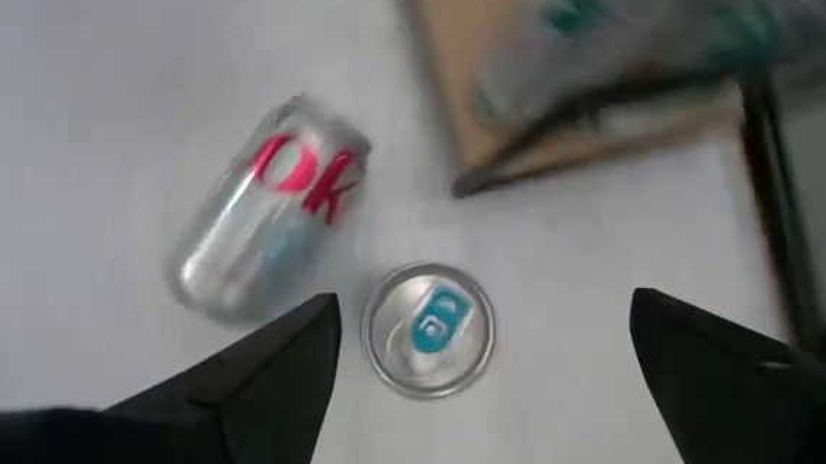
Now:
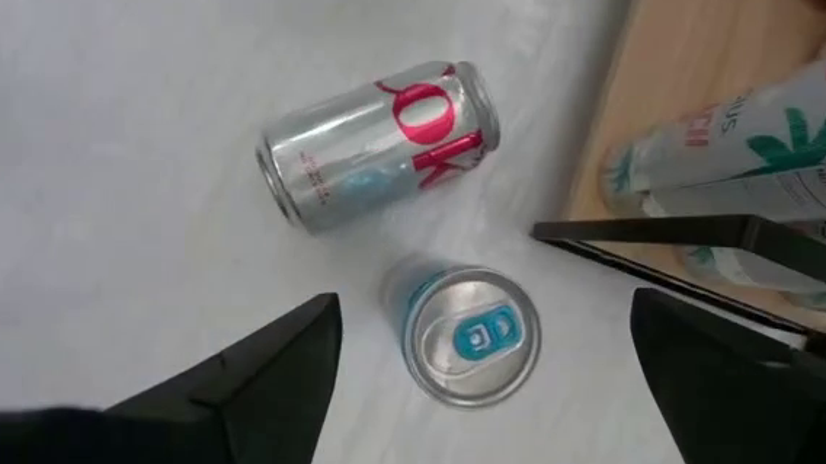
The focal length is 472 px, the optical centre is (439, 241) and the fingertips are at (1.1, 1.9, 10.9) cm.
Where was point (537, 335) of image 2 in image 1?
[483, 296]
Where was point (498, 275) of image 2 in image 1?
[420, 266]
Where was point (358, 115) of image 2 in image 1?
[233, 204]
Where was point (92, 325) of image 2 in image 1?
out of view
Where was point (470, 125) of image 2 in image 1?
[331, 149]
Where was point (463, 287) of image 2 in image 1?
[400, 290]
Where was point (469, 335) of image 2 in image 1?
[425, 330]
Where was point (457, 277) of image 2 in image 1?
[386, 287]
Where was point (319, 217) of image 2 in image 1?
[260, 302]
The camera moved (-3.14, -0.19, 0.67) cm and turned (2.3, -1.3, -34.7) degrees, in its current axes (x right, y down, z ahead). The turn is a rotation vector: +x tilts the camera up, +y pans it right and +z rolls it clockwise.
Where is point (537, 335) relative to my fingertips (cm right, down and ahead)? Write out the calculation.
In image 1: (483, 296)
Lens distortion: small
Without the rotation = (483, 296) rotated by (-2.3, 1.3, 34.7) degrees = (448, 333)
Parallax in x = 448 - 537 = -89 px
Pixels from centre = 448 - 439 = 9 px
Depth = (focal length * move right - pixels from centre * move ahead) / parallax = (472 * (-3.14) - 9 * 0.67) / (-89) = (-1482.08 - 6.03) / (-89) = -1488.11 / (-89) = 16.7 cm
Right of the camera = (x - centre x) * depth / focal length = (537 - 439) * 16.7 / 472 = 3.5 cm
Down from the camera = (y - centre y) * depth / focal length = (335 - 241) * 16.7 / 472 = 3.3 cm
Offset = (right, down, depth) - fingertips = (3.5, 3.3, 16.7) - (1.1, 1.9, 10.9) = (2.4, 1.4, 5.8) cm
Between the fingers? no
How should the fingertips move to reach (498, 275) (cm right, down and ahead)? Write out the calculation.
In image 1: (420, 266)
Lens distortion: small
Without the rotation = (420, 266) rotated by (-2.3, 1.3, 34.7) degrees = (414, 272)
Parallax in x = 414 - 498 = -84 px
Pixels from centre = 414 - 439 = -25 px
Depth = (focal length * move right - pixels from centre * move ahead) / parallax = (472 * (-3.14) - (-25) * 0.67) / (-84) = (-1482.08 - (-16.75)) / (-84) = -1465.33 / (-84) = 17.4 cm
Right of the camera = (x - centre x) * depth / focal length = (498 - 439) * 17.4 / 472 = 2.2 cm
Down from the camera = (y - centre y) * depth / focal length = (275 - 241) * 17.4 / 472 = 1.3 cm
Offset = (right, down, depth) - fingertips = (2.2, 1.3, 17.4) - (1.1, 1.9, 10.9) = (1.1, -0.6, 6.5) cm
Between the fingers? no
